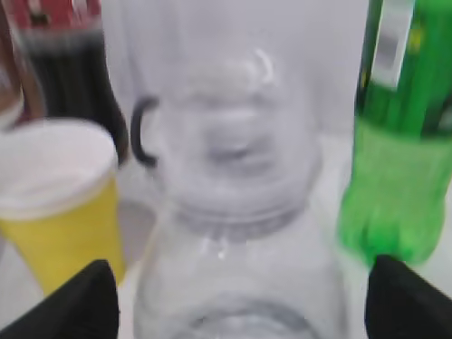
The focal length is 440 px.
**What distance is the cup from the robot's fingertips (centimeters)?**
10.1 cm

